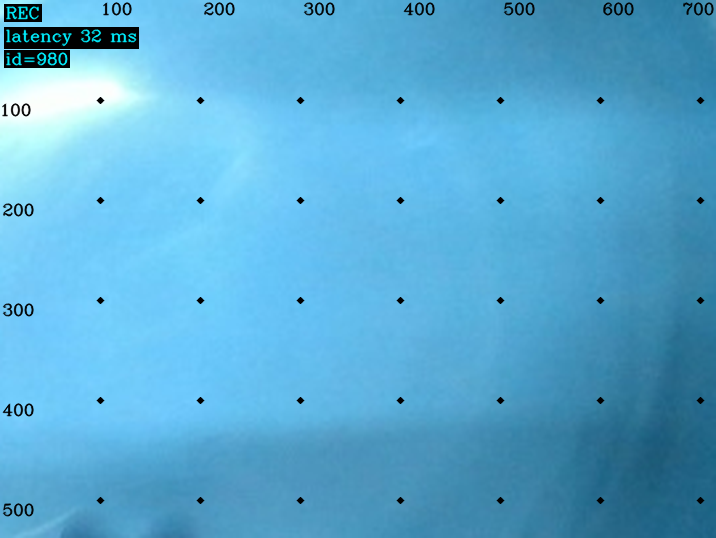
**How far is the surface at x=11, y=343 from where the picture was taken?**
That's 180mm.

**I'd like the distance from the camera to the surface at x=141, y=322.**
It's about 181mm away.

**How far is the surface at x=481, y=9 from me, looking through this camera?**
I'd estimate 164mm.

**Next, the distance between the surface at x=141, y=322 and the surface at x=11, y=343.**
Estimated: 24mm.

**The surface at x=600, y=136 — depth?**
168mm, roughly.

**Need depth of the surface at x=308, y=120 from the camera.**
Roughly 173mm.

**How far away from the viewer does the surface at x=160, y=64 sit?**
Somewhere near 170mm.

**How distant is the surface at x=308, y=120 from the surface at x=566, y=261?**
Looks like 48mm.

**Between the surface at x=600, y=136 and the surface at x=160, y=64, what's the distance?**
The distance is about 71mm.

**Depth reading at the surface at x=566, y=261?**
Estimated at 177mm.

